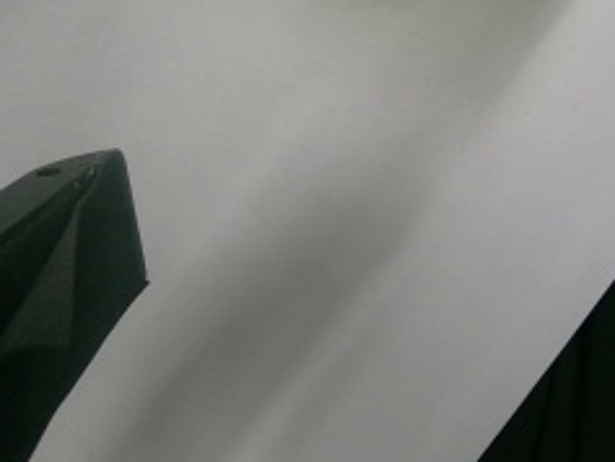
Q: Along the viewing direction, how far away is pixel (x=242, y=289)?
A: I'd say 149 mm.
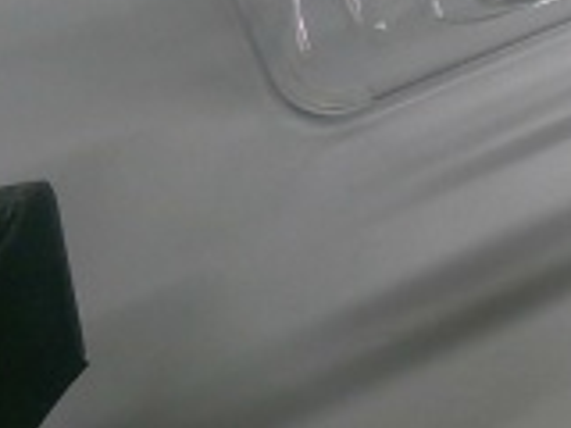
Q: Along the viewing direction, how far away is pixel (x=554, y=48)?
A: I'd say 120 mm.
